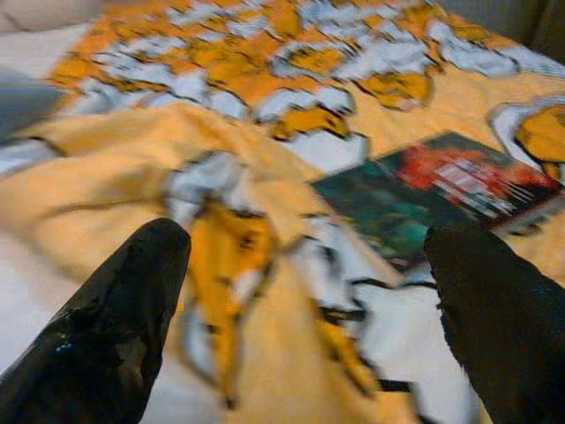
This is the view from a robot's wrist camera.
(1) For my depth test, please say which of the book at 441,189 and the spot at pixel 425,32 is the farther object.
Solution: The spot at pixel 425,32
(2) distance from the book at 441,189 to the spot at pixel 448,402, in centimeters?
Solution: 19.4cm
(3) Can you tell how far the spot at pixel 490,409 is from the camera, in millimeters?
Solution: 74mm
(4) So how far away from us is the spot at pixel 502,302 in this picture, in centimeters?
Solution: 6.9cm
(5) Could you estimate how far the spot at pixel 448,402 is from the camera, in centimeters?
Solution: 18.8cm
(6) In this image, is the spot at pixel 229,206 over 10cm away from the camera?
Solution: Yes
